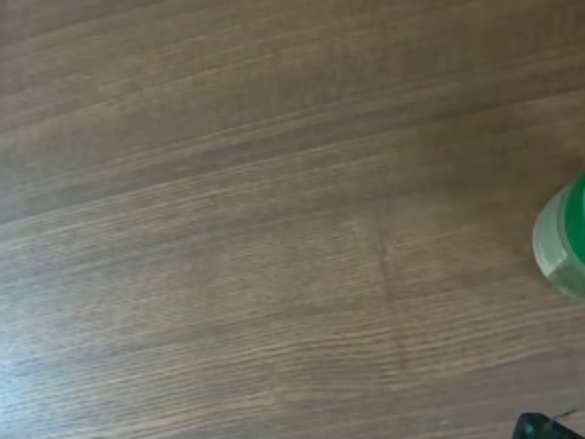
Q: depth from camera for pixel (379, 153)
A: 0.402 m.
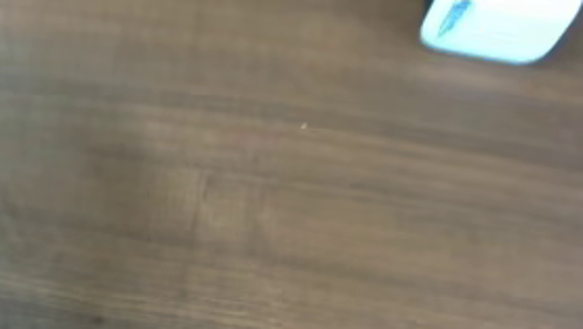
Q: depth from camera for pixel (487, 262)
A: 0.442 m.
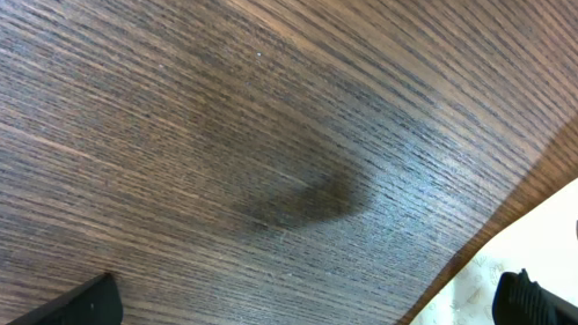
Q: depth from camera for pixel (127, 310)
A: 0.103 m.
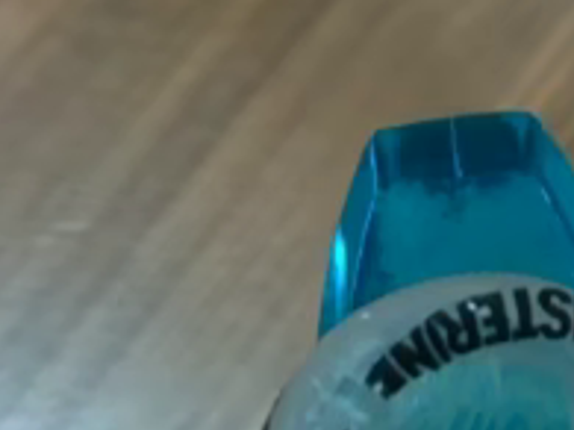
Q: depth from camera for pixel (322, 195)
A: 0.238 m.
